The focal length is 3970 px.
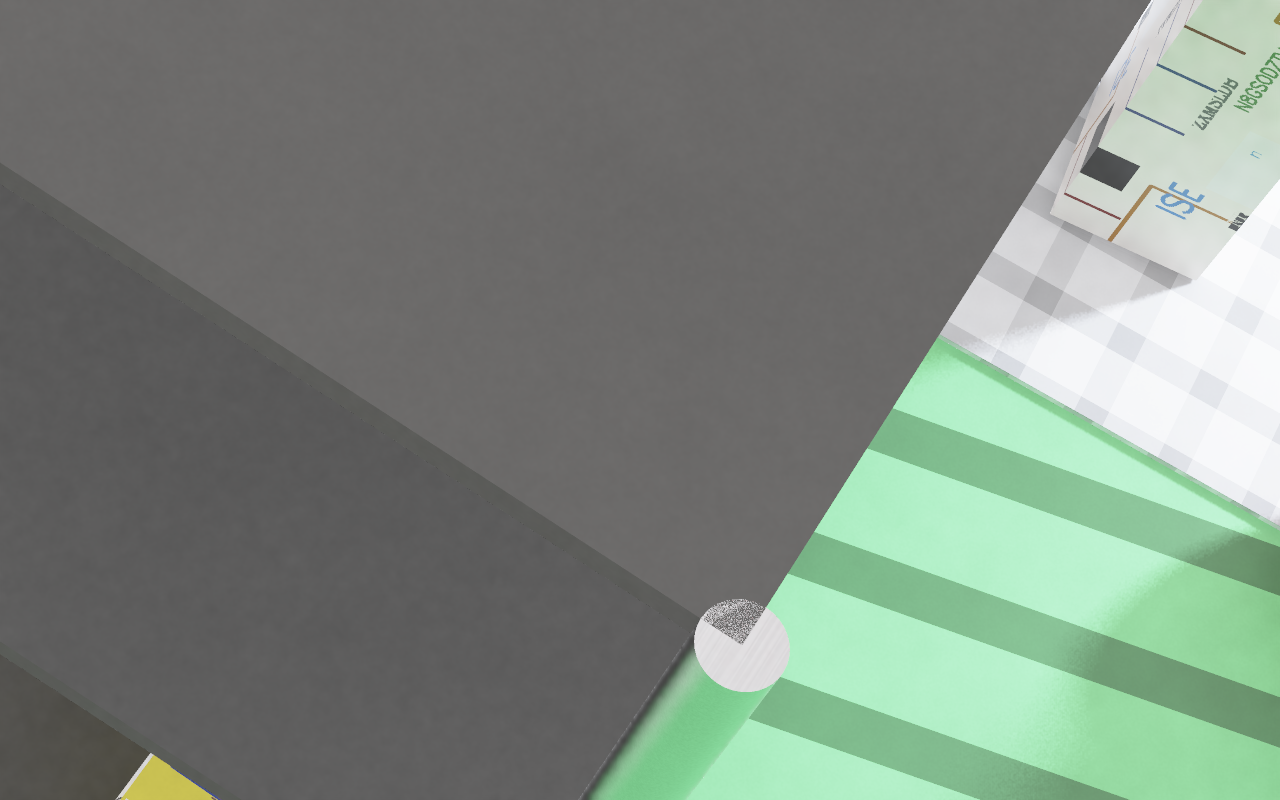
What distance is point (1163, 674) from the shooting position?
1.013m

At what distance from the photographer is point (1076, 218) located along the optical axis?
105.2 cm

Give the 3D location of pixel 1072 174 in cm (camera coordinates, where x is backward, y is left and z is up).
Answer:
(-104.5, -11.4, 5.9)

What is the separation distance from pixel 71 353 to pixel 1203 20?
39.7 cm

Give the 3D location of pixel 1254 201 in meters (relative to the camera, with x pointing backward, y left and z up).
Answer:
(-1.014, -0.157, 0.051)

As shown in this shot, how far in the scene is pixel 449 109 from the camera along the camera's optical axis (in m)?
0.496

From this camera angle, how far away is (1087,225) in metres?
1.053

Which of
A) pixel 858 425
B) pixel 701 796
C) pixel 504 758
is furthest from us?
pixel 701 796

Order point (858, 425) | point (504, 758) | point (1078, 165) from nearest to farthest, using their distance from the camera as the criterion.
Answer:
point (858, 425) < point (504, 758) < point (1078, 165)

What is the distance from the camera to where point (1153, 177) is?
1022 mm

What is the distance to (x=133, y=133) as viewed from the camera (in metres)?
0.485

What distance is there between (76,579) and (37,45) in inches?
6.15

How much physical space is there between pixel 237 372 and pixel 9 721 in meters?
0.157

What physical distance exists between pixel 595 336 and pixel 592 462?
0.017 metres

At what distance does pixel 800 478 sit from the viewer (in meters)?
0.487

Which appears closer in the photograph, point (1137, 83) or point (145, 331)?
point (145, 331)

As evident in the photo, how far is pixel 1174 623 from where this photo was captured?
1020 mm

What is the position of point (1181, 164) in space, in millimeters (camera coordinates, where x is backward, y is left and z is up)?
(-1012, -138, 60)

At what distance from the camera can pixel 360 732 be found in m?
0.626

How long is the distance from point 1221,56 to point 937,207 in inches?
18.67

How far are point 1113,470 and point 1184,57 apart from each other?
0.394ft

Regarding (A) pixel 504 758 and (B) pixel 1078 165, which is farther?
(B) pixel 1078 165

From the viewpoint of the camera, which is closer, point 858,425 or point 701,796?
point 858,425
